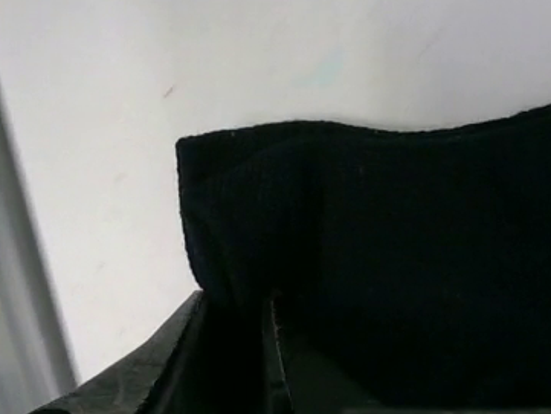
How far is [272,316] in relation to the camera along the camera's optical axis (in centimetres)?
12.2

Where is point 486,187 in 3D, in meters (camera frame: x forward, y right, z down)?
(0.136, 0.047, -0.004)

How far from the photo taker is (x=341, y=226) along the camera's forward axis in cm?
14.0

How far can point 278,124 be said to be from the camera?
143 mm

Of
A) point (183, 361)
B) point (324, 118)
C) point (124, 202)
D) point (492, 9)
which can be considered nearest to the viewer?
point (183, 361)

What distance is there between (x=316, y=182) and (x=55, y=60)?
105 millimetres

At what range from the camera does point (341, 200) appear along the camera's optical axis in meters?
0.140

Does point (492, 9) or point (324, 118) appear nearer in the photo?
point (492, 9)

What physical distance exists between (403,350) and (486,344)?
0.064 ft

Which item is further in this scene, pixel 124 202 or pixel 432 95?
pixel 124 202

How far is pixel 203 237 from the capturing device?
134mm

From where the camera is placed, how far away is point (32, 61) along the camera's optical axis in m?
0.198

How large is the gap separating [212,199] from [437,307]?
0.058m

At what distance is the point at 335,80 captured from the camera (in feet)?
0.499

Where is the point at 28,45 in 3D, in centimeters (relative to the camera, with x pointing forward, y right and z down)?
(19.6, -8.1, -5.3)

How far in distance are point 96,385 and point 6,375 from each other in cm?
22.8

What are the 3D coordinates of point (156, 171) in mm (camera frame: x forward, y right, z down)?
(192, -38, -11)

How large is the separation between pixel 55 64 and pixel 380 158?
0.115m

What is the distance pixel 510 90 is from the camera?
13.4cm

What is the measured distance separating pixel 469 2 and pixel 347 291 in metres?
0.069

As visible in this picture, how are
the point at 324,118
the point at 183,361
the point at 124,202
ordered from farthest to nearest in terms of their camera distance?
the point at 124,202, the point at 324,118, the point at 183,361

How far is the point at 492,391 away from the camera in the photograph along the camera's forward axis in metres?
0.146
